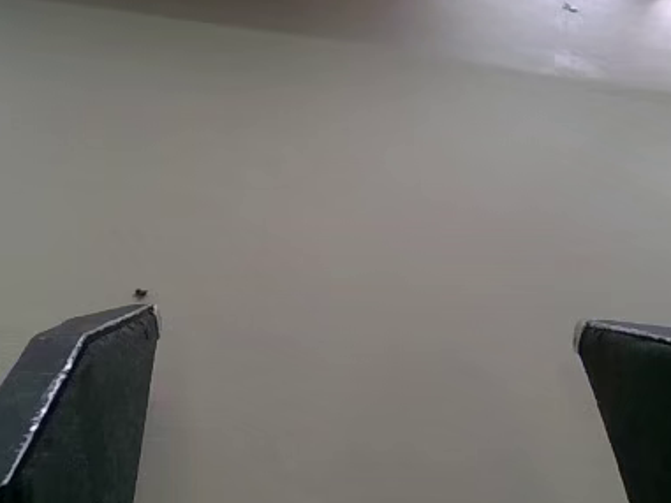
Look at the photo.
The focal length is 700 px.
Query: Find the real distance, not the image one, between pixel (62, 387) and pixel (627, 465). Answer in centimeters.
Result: 7.0
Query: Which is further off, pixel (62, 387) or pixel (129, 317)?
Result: pixel (129, 317)
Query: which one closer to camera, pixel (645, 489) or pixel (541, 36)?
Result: pixel (645, 489)
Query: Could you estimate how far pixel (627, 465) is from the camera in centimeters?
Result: 9.0
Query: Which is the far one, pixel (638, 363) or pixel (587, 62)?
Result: pixel (587, 62)
